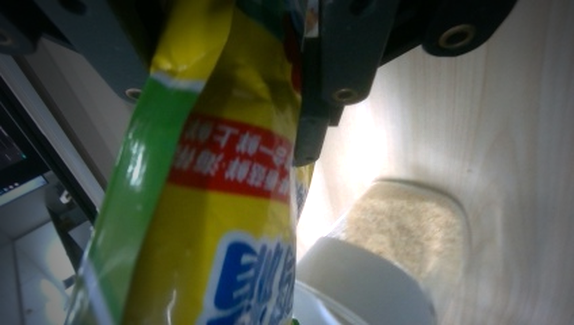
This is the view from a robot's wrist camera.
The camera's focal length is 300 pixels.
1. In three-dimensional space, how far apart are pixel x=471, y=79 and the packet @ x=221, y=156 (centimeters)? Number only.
14.0
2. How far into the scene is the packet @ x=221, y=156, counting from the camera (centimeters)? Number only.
5.4
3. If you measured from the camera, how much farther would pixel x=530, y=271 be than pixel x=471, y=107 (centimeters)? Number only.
2.2
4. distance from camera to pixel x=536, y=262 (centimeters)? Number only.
16.6
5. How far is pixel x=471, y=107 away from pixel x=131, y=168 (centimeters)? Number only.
15.8
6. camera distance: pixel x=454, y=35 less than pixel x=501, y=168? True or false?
true
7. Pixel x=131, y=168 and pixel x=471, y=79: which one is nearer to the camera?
pixel x=131, y=168
